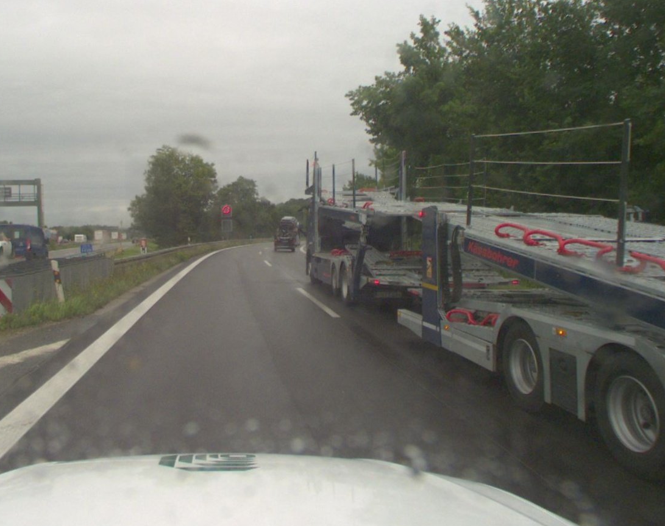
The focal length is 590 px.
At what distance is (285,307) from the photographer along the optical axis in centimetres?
1245

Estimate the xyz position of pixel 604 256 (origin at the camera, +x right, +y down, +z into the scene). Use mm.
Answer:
(1752, -58, 4533)

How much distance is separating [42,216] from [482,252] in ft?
231

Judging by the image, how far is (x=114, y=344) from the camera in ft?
25.8

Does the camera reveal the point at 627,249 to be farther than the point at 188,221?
No

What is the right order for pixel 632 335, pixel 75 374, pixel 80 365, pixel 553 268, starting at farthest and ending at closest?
pixel 80 365, pixel 75 374, pixel 553 268, pixel 632 335

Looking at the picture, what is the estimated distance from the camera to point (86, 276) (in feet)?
46.0

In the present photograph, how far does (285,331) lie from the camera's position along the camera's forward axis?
9.60 m

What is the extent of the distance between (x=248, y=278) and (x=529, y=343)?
15.8 m

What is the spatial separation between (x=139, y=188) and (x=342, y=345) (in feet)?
169

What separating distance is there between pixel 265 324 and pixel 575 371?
5934mm

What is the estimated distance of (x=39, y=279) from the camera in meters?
10.6

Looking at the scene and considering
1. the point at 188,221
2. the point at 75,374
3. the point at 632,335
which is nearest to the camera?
the point at 632,335

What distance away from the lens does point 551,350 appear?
5.29 metres

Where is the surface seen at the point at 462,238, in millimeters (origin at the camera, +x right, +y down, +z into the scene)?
(1271, -268, 6710)

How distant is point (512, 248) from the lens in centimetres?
575

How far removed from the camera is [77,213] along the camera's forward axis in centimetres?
2139

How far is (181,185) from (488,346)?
46317mm

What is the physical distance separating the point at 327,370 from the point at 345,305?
6127 mm

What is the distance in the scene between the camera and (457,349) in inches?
273

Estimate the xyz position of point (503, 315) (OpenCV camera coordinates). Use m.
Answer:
(1.56, 0.49, 6.32)

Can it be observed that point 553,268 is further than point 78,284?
No
